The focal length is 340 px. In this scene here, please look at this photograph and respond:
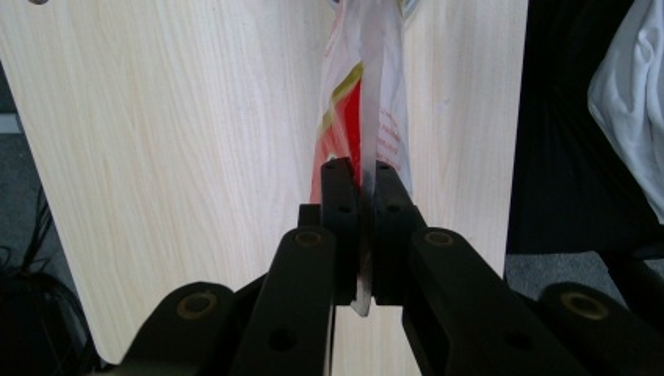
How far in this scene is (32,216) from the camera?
1.328 meters

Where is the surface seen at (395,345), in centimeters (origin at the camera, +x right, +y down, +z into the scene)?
(8.1, 20.0, 43.2)

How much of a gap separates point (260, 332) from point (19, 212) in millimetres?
1768

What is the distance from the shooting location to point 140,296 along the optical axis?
1.605 feet

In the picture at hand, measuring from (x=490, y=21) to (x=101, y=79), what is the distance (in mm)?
427

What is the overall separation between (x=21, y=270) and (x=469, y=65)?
1.780m

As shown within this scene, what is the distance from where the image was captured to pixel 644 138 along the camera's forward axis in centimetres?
32.6

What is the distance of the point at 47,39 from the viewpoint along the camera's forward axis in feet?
1.298

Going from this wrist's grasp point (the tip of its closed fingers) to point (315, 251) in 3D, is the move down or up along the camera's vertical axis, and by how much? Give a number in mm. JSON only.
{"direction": "down", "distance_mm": 18}

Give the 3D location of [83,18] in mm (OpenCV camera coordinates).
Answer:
(-279, -191, 379)

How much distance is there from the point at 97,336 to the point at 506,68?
67.1cm

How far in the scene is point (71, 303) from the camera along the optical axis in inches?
55.04

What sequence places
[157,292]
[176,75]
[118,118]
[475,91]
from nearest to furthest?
1. [475,91]
2. [176,75]
3. [118,118]
4. [157,292]

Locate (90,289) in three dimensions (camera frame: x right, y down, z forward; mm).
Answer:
(-361, 151, 504)

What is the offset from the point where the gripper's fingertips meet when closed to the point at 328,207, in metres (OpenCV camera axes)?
(-0.006, 0.010, -0.020)

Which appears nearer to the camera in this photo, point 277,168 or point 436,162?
point 436,162

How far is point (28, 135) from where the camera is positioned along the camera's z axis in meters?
0.441

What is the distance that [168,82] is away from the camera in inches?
15.08

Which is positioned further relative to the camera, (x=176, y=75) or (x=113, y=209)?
(x=113, y=209)

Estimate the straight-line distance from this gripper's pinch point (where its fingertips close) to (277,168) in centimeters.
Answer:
29.0

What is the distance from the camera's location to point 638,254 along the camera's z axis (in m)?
0.453

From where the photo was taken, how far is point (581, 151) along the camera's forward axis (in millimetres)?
385

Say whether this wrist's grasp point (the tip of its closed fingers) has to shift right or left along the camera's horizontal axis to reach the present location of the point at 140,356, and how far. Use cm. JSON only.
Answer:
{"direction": "left", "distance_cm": 3.2}

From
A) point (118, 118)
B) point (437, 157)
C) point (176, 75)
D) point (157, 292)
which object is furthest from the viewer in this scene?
point (157, 292)

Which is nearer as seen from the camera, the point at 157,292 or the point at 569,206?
the point at 569,206

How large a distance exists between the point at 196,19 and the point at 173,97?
0.090 m

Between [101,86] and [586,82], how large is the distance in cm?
56.1
